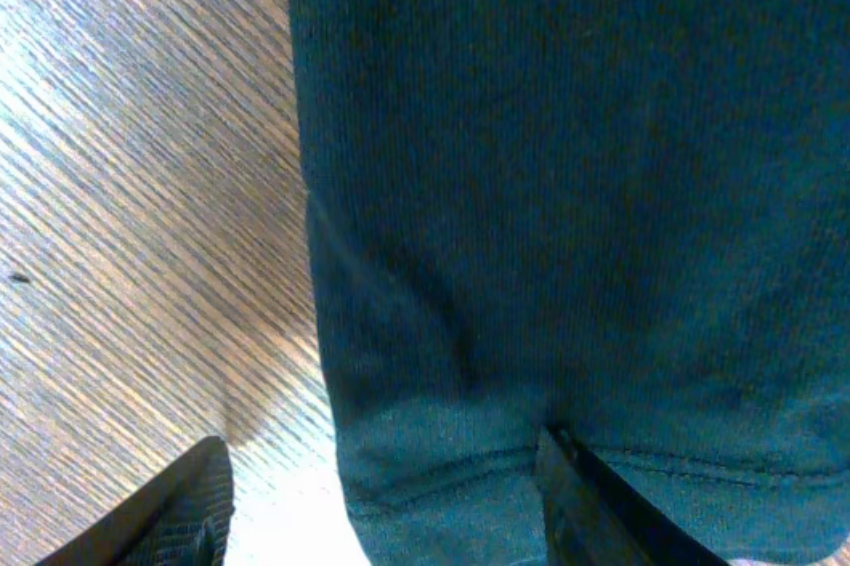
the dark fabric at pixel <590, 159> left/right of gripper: Right.
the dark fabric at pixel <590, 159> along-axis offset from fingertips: 1 centimetre.
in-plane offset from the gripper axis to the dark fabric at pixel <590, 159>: Move the gripper 1.4 inches right and 2.1 inches up.
